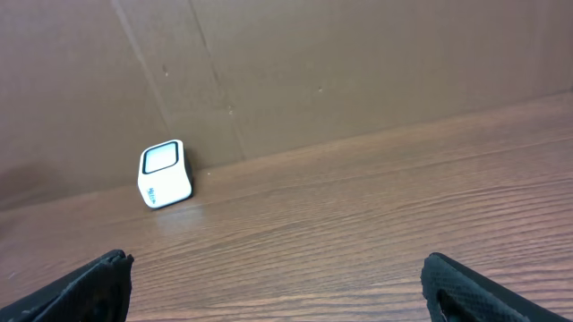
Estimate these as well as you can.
- Who's farther from the camera here, point column 471, row 219 or point column 260, row 144?
= point column 260, row 144
- How far does the camera sit from point column 169, row 112? In centimetres, please.
= 62
- Please tell me the depth of point column 543, row 119 as seen from the camera. In centimetres, please.
= 49
- How much further from the camera does point column 169, row 56 appear to be than point column 182, row 243? In centimetres, please.
= 14
- Report the depth value at point column 34, row 119. In centimetres, please.
= 66
